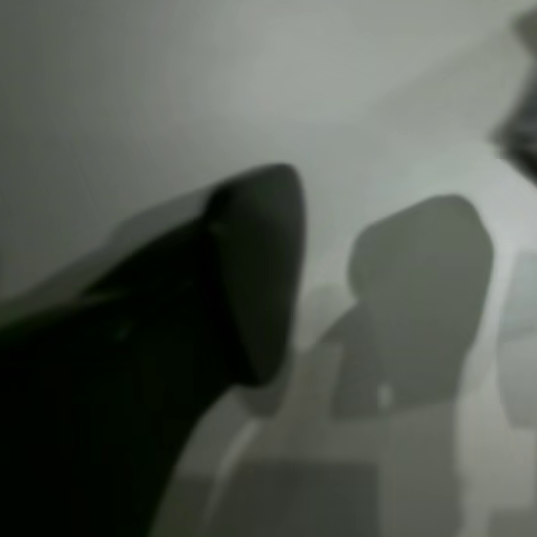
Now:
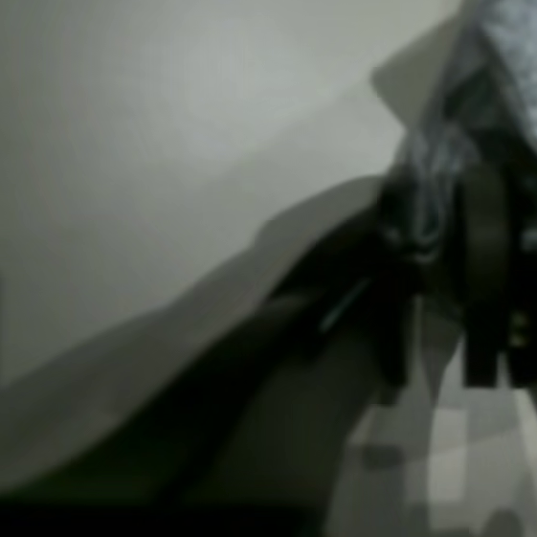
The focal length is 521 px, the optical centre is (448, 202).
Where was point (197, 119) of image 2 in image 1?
[376, 44]
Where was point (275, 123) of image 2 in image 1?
[429, 52]
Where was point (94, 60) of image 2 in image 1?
out of view
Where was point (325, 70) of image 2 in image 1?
[467, 17]
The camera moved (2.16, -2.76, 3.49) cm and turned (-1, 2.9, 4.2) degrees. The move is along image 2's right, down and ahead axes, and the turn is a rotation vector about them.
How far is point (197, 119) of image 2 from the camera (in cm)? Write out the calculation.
In image 1: (376, 44)
Lens distortion: small
With the camera's turn undone = (376, 44) rotated by (1, -2.9, -4.2) degrees = (337, 39)
Disparity in x = 337 − 197 = 140 px
Pixels from centre = 337 − 448 = -111 px
Depth = (focal length × move right − pixels from centre × move ahead) ÷ disparity = (521 × 2.16 − (-111) × 3.49) ÷ 140 = (1125.36 − (-387.39)) ÷ 140 = 1512.75 ÷ 140 = 10.8 cm
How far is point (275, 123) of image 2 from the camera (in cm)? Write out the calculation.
In image 1: (429, 52)
Lens distortion: small
With the camera's turn undone = (429, 52) rotated by (1, -2.9, -4.2) degrees = (391, 44)
Disparity in x = 391 − 275 = 116 px
Pixels from centre = 391 − 448 = -57 px
Depth = (focal length × move right − pixels from centre × move ahead) ÷ disparity = (521 × 2.16 − (-57) × 3.49) ÷ 116 = (1125.36 − (-198.93)) ÷ 116 = 1324.29 ÷ 116 = 11.4 cm
